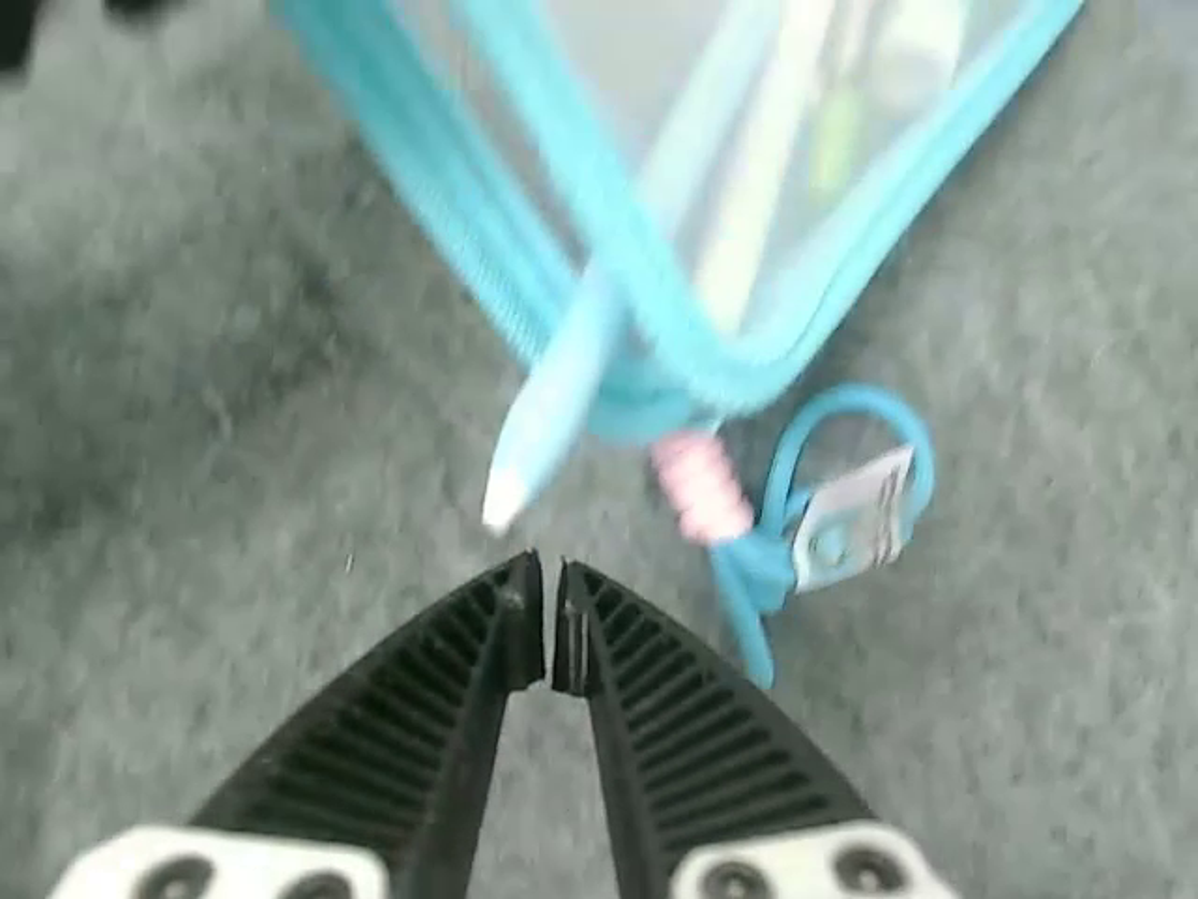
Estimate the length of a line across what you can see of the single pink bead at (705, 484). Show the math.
Real span ≈ 1.9 cm
Opposite edges: (668, 501), (734, 472)
Apparent span = √((734 - 668)² + (501 - 472)²) = 72 px
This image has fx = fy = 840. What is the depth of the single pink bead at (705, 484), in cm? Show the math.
Depth = focal length × real span / apparent span = 840 × 1.9 / 72 = 22.2 cm
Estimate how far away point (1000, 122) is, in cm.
24.0
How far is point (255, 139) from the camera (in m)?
0.207
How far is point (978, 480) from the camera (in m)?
0.234
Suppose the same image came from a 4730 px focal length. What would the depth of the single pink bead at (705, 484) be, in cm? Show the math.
Depth = focal length × real span / apparent span = 4730 × 1.9 / 72 = 124.8 cm
